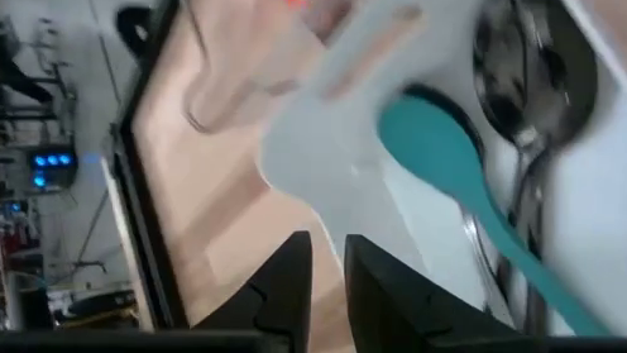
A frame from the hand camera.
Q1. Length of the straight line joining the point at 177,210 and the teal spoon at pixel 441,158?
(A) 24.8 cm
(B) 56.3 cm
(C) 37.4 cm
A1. (C) 37.4 cm

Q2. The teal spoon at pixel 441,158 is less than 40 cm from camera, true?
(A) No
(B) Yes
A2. (B) Yes

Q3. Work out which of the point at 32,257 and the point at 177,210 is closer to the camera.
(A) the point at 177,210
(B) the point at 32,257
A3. (A) the point at 177,210

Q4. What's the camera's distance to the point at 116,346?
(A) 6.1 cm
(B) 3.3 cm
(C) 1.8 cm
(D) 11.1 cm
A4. (B) 3.3 cm

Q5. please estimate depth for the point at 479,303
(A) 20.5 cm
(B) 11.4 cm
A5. (A) 20.5 cm

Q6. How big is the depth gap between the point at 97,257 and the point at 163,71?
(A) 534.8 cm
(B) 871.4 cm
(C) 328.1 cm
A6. (C) 328.1 cm

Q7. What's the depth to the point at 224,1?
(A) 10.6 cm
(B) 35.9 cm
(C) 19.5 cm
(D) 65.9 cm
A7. (B) 35.9 cm

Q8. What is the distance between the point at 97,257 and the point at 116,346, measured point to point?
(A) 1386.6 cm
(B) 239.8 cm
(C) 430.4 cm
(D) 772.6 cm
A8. (C) 430.4 cm

